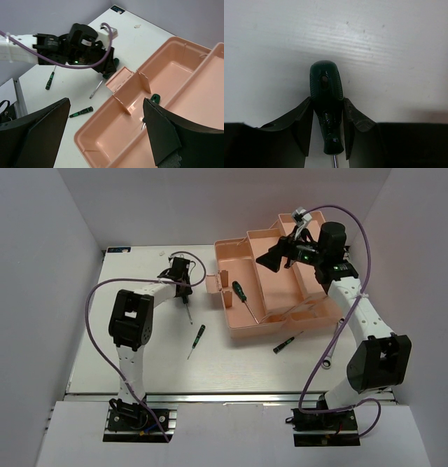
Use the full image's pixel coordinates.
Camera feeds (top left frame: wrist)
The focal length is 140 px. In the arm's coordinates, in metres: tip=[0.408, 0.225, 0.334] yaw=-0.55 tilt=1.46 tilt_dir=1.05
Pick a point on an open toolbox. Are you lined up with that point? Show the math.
Open toolbox: at (115, 140)
Going straight down, the gripper lands at: (141, 146)
Error right in the image ≈ -0.078 m
Error up in the image ≈ 0.022 m
Image right, in the arm's axes = (cos(yaw), sin(yaw)) = (cos(-0.55), sin(-0.55)) = (0.853, -0.523)
Image up, in the arm's axes = (-sin(yaw), cos(yaw)) = (0.523, 0.853)
Move = error right × image right + error up × image up = -0.078 × (0.853, -0.523) + 0.022 × (0.523, 0.853) = (-0.055, 0.060) m
New position = tip + move = (0.408, 0.225) + (-0.055, 0.060) = (0.353, 0.285) m
Distance to move = √((-0.055)² + 0.060²) = 0.081 m
Lined up (within 0.02 m)? 0.081 ≥ 0.02, so no
